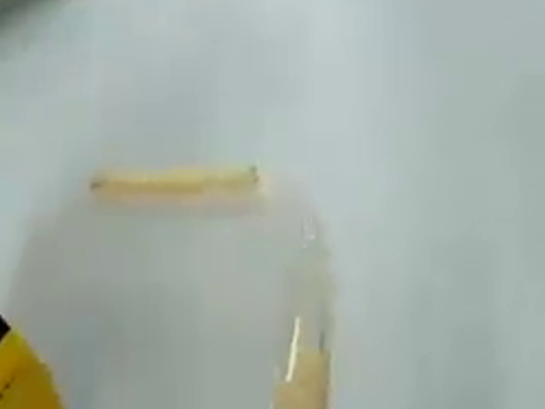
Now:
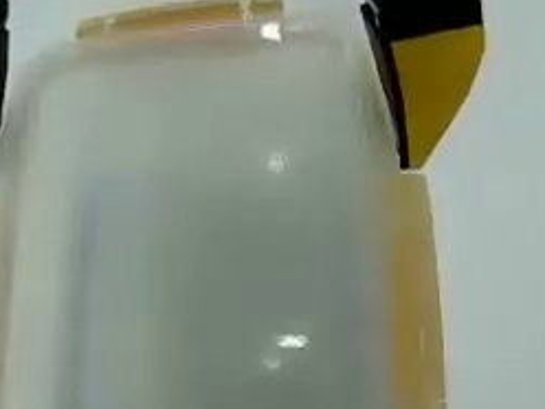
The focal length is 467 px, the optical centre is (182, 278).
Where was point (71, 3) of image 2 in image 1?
[107, 259]
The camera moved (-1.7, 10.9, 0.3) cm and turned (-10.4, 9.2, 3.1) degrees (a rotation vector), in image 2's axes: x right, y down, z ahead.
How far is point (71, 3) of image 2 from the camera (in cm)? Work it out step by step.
Same point in image 1: (107, 259)
Lens distortion: too large to triangulate
Estimated depth ~ 23.2 cm
